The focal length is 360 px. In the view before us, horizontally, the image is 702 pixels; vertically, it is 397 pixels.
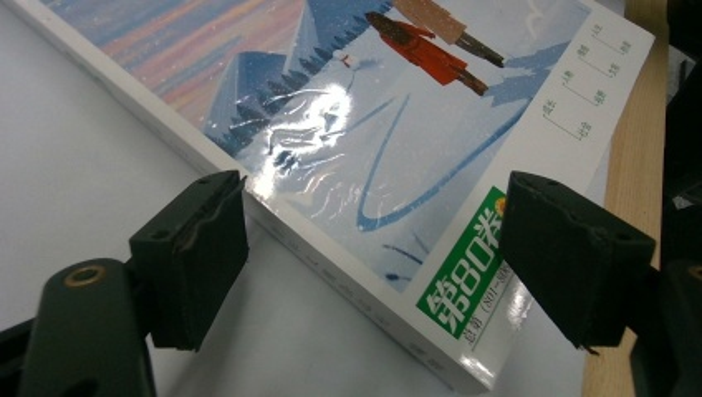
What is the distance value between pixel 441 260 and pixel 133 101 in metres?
0.12

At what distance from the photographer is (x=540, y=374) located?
12.7 centimetres

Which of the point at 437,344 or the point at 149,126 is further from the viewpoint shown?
the point at 149,126

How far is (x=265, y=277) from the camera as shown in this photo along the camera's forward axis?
0.12 m

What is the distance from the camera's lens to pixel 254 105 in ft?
0.42

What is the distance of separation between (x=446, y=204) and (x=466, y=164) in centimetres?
1.7

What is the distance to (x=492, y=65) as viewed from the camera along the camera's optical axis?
0.469 feet

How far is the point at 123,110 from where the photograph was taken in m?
0.14

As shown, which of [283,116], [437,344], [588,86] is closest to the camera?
[437,344]

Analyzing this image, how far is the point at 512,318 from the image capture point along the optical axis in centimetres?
9.9

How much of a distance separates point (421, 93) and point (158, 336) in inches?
4.24

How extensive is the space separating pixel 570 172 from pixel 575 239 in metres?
0.06

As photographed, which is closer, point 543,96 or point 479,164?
point 479,164

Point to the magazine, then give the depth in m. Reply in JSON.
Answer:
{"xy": [398, 156], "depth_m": 0.110}

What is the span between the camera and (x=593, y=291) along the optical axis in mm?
68

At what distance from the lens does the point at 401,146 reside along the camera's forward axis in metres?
0.11

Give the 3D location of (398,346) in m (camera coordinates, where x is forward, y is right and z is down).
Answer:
(0.121, 0.016, 0.050)

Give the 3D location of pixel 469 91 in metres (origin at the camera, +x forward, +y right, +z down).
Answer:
(0.133, 0.044, -0.040)
